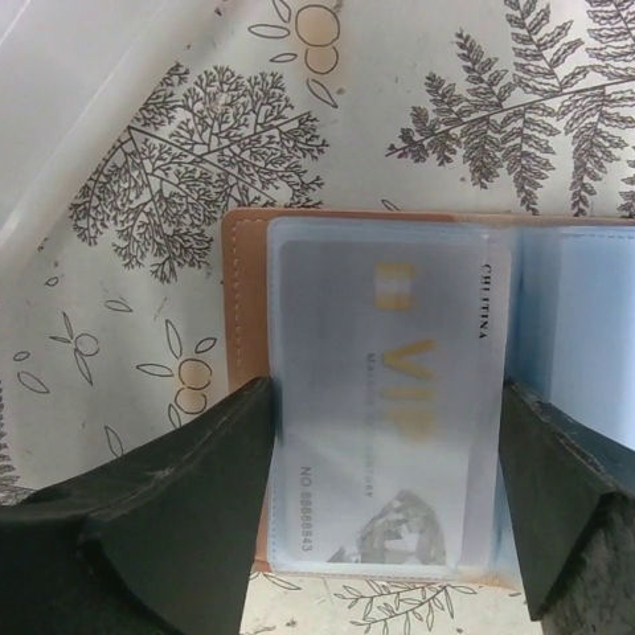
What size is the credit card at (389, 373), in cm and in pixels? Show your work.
True span ≈ 9.0 cm
Edges: (389, 221), (389, 576)
Apparent span = 576 - 221 = 355 px
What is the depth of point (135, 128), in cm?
14.6
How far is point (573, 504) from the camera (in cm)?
8.9
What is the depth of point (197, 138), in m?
0.146
